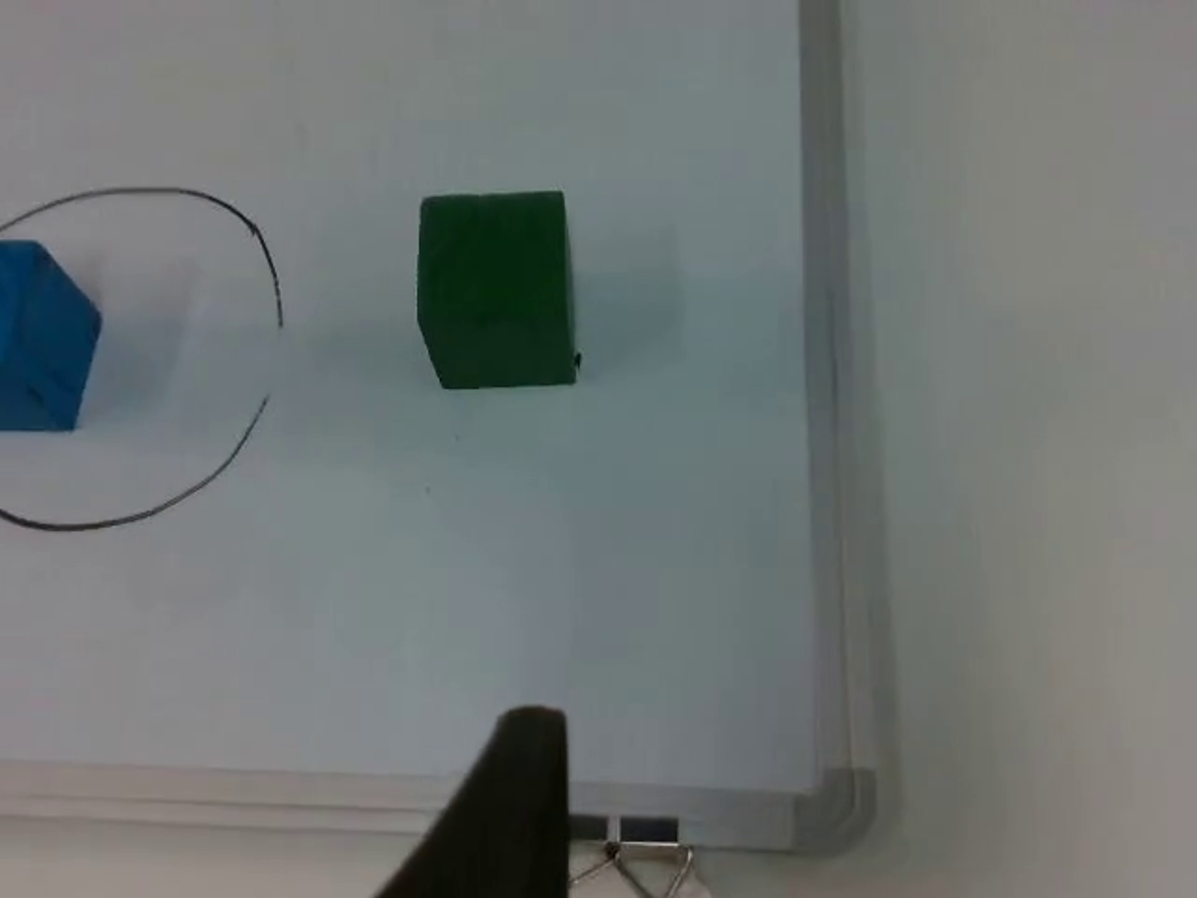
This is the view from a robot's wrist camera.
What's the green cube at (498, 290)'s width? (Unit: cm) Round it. 5 cm
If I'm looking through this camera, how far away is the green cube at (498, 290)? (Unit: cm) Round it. 36 cm
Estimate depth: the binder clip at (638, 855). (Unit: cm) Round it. 34 cm
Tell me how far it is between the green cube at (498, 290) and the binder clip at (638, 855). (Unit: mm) 179 mm
